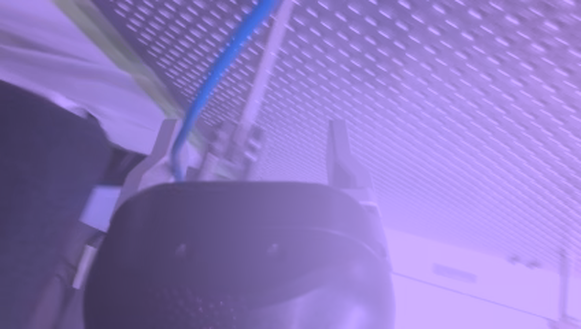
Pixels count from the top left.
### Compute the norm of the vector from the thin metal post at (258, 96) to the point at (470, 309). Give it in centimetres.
112.7 cm.

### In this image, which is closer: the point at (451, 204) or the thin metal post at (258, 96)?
The thin metal post at (258, 96).

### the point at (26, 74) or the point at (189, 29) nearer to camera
The point at (189, 29).

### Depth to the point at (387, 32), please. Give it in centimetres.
27.8 cm.

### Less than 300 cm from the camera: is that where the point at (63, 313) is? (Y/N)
Y.

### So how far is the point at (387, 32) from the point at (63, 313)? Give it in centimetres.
130.7 cm.

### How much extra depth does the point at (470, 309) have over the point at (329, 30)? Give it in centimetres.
82.9 cm.

